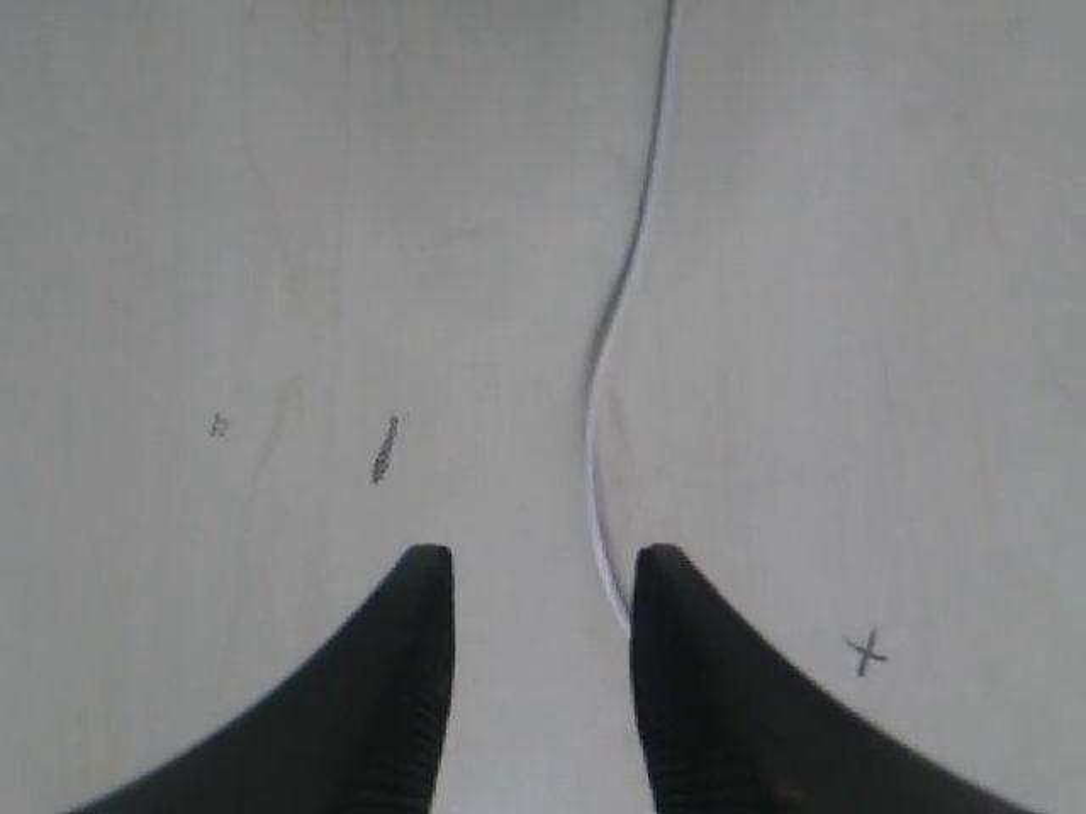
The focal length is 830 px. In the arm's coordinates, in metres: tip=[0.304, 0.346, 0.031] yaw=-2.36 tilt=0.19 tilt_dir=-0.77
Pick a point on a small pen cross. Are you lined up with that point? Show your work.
Small pen cross: pixel (866, 653)
Going straight down, the gripper lands at: (544, 490)
Error right in the image: about 0.071 m
Error up in the image: about -0.035 m
Image right, in the arm's axes = (cos(yaw), sin(yaw)) = (cos(-2.36), sin(-2.36)) = (-0.710, -0.704)
Image up, in the arm's axes = (-sin(yaw), cos(yaw)) = (0.704, -0.710)
Move = error right * image right + error up * image up = 0.071 * (-0.710, -0.704) + (-0.035) * (0.704, -0.710) = (-0.075, -0.025) m
Target = tip + move = (0.304, 0.346) + (-0.075, -0.025) = (0.229, 0.321) m
Length of the move = sqrt((-0.075)^2 + (-0.025)^2) = 0.079 m
Lined up (within 0.02 m)? 0.079 >= 0.02, so no
